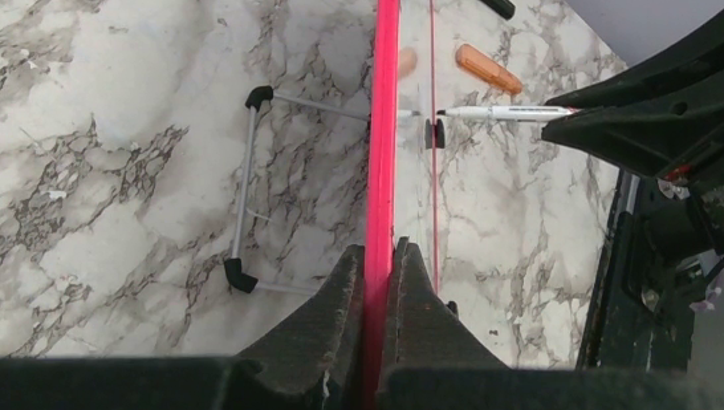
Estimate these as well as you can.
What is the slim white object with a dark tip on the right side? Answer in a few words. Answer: A white marker pen
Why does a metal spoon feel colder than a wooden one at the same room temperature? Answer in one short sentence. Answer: Metal conducts heat away from your hand faster than wood does.
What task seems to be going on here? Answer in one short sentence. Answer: One gripper holds a pink-edged item while another brings a marker up to it.
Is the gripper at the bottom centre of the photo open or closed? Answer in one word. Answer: Closed
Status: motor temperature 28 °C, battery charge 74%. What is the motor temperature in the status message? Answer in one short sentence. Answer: The motor temperature is 28 °C.
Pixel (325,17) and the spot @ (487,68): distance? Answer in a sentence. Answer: Pixel (325,17) and the spot @ (487,68) sit about 18.3 cm from each other.
